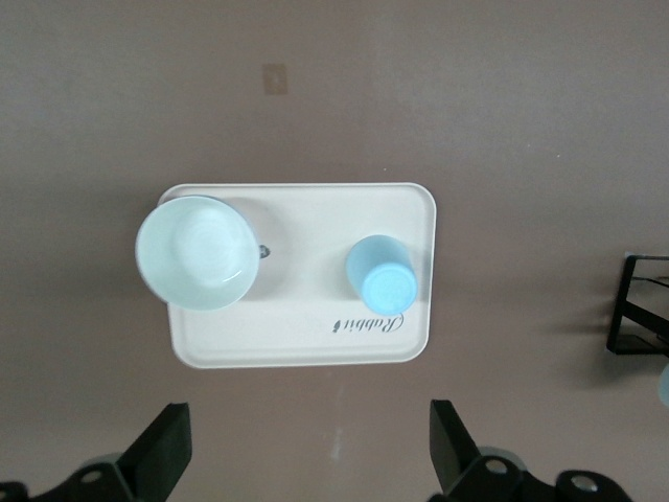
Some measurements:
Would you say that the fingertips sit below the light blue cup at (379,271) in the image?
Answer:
yes
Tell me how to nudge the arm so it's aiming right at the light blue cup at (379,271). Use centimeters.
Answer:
right 5.0, then up 2.7
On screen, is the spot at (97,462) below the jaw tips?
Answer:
yes
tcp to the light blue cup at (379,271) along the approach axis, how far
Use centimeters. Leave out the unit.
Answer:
22.8
